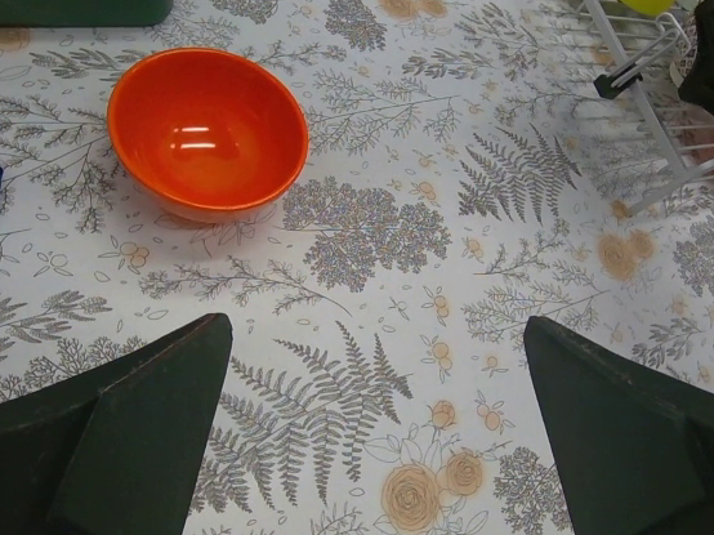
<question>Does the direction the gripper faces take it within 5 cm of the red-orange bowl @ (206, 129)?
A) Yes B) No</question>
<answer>B) No</answer>
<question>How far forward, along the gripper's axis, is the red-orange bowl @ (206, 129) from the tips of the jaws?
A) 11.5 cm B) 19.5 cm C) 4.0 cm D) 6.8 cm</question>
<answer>B) 19.5 cm</answer>
